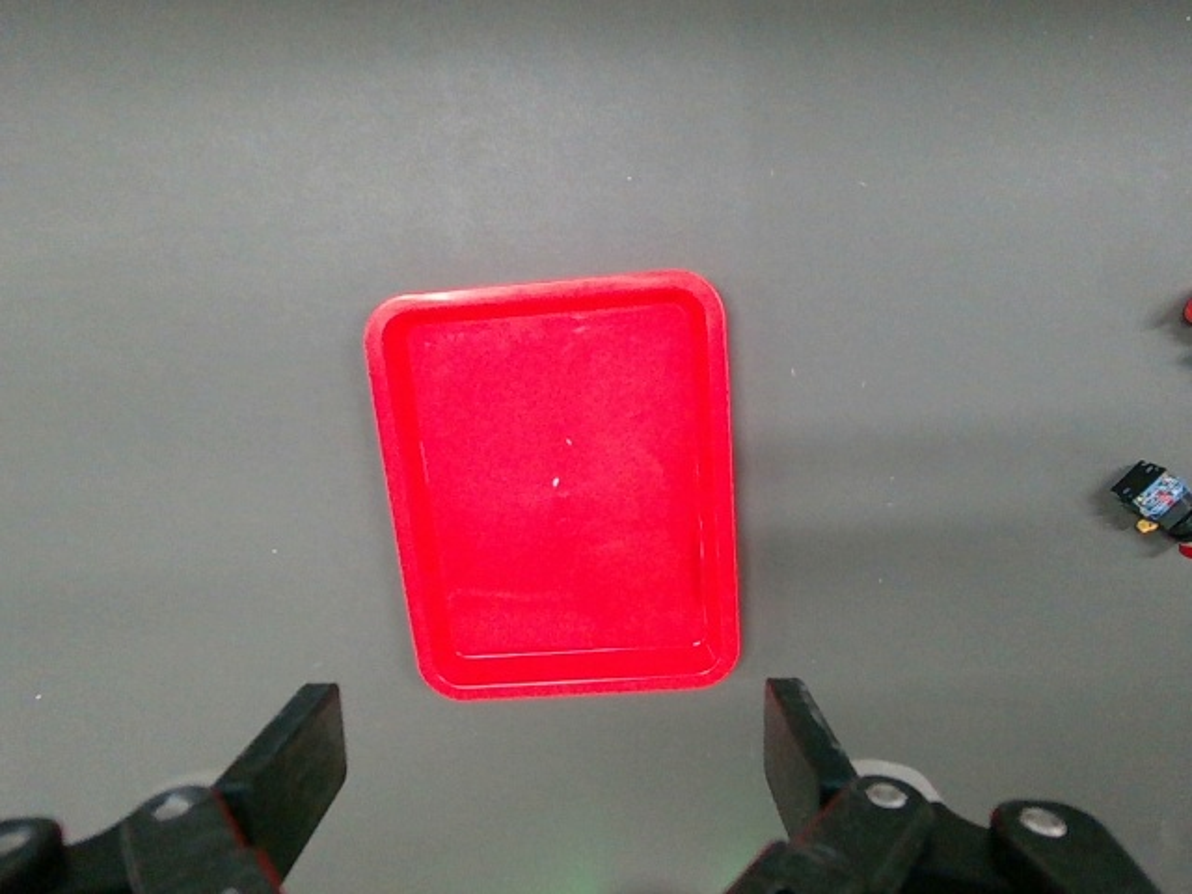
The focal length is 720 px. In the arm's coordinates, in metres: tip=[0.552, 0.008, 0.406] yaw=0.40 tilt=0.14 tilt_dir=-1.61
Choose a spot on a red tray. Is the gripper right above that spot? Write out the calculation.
Red tray: at (552, 414)
Where the gripper would land: (619, 424)
Error right in the image ≈ -0.052 m
Error up in the image ≈ 0.008 m
Image right, in the arm's axes = (cos(yaw), sin(yaw)) = (cos(0.40), sin(0.40)) = (0.921, 0.389)
Image up, in the arm's axes = (-sin(yaw), cos(yaw)) = (-0.389, 0.921)
Move = error right * image right + error up * image up = -0.052 * (0.921, 0.389) + 0.008 * (-0.389, 0.921) = (-0.051, -0.013) m
Goal = tip + move = (0.552, 0.008) + (-0.051, -0.013) = (0.501, -0.005) m
Distance to move = sqrt((-0.051)^2 + (-0.013)^2) = 0.053 m
Lined up (within 0.02 m)? 0.053 >= 0.02, so no
